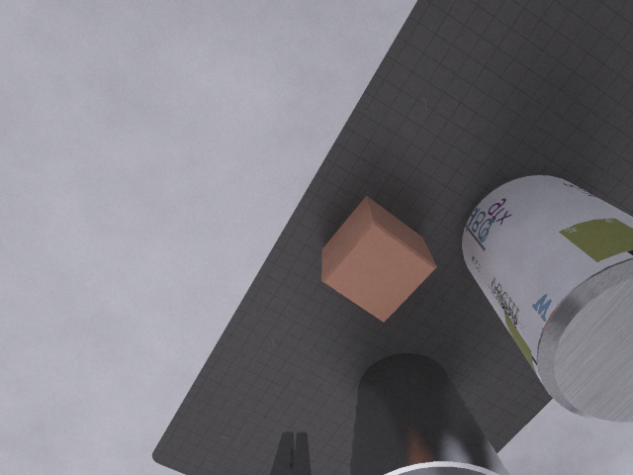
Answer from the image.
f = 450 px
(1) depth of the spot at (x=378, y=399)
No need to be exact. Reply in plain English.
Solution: The camera's distance to the spot at (x=378, y=399) comes out to 10 inches.
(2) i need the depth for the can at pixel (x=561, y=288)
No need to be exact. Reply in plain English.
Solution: The camera is separated from the can at pixel (x=561, y=288) by 6 inches.
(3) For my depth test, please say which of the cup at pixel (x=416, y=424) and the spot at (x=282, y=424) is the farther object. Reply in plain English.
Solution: Between the cup at pixel (x=416, y=424) and the spot at (x=282, y=424), the one lying at greater depth is the spot at (x=282, y=424).
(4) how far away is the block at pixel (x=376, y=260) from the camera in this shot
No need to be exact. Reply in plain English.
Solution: From where the picture was taken, the block at pixel (x=376, y=260) is about 9 inches away.
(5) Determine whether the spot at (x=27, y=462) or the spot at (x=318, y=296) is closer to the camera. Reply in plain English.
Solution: Of the spot at (x=27, y=462) and the spot at (x=318, y=296), the lower depth value goes to the spot at (x=318, y=296).
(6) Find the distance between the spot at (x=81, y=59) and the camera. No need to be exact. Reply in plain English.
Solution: The camera's distance to the spot at (x=81, y=59) comes out to 9 inches.
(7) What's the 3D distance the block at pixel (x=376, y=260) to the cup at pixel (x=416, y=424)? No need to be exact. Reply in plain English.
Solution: The segment joining the block at pixel (x=376, y=260) and the cup at pixel (x=416, y=424) has a length of 3 inches.
